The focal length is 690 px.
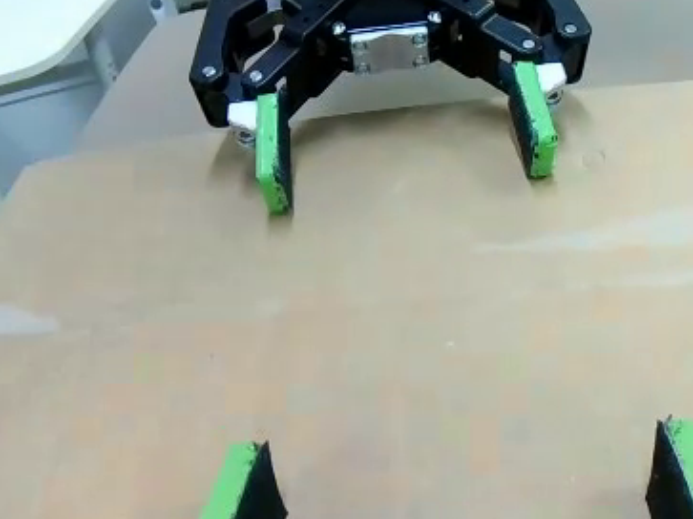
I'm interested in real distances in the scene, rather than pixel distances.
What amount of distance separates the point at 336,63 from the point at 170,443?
16.4 cm

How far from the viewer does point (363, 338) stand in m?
0.19

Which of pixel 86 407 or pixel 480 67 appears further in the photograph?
pixel 480 67

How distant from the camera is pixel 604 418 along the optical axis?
0.16 metres

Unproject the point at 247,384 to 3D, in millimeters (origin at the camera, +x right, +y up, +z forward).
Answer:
(-27, -34, 187)

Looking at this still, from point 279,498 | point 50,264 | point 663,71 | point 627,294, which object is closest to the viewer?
point 279,498

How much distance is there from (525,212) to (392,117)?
8.6cm

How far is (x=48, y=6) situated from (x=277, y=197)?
861 mm

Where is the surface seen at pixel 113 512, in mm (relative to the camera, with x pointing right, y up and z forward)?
(-59, -63, 161)

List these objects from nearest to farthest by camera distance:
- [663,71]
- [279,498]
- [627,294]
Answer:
[279,498], [627,294], [663,71]

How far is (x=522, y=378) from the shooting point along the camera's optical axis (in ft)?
0.56

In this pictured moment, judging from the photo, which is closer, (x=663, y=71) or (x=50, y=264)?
(x=50, y=264)

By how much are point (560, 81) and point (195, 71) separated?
0.13 metres

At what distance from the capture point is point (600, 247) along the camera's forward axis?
203 millimetres

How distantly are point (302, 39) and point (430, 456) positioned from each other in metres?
0.16

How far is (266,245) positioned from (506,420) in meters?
0.10

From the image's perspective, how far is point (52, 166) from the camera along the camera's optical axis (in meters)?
0.31

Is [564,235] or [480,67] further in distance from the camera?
[480,67]

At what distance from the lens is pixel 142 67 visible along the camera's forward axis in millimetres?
643

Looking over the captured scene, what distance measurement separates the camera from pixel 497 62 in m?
0.25

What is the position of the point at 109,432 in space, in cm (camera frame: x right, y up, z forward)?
(-6.6, -4.8, 18.2)

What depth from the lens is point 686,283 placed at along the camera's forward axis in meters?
0.18

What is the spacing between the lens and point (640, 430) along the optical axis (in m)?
0.15
